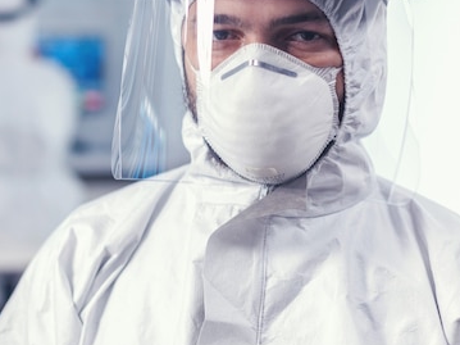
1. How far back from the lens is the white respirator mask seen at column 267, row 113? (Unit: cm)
Around 122.1 cm.
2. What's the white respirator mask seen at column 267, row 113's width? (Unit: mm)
Around 120 mm.
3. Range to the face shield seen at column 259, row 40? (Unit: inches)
Around 48.4 in.
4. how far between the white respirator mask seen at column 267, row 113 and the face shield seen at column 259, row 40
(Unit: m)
Around 0.068 m.
